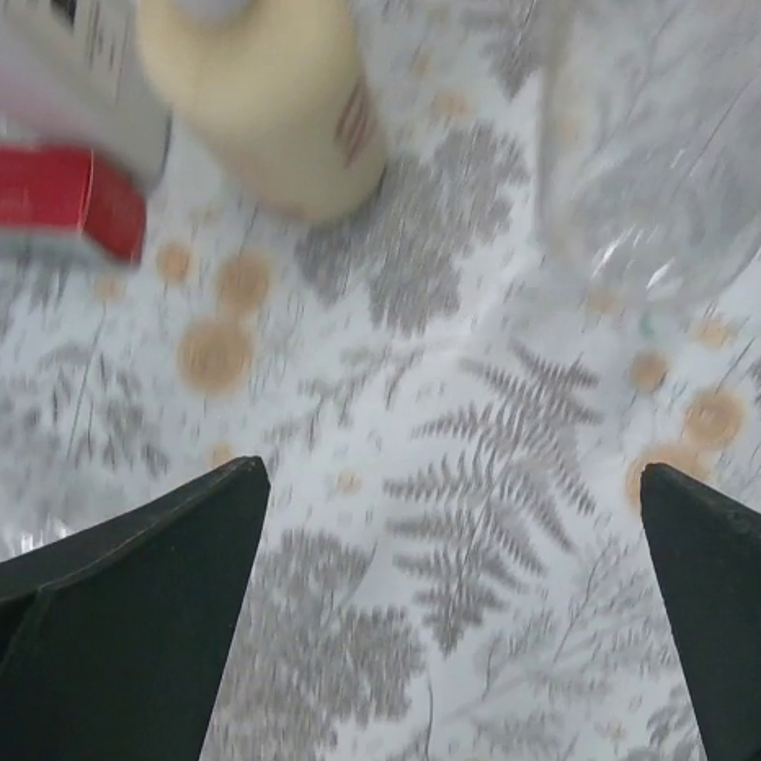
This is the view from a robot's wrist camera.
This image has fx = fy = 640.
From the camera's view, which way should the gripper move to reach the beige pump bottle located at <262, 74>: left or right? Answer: left
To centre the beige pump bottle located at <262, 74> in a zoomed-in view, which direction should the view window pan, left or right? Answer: left
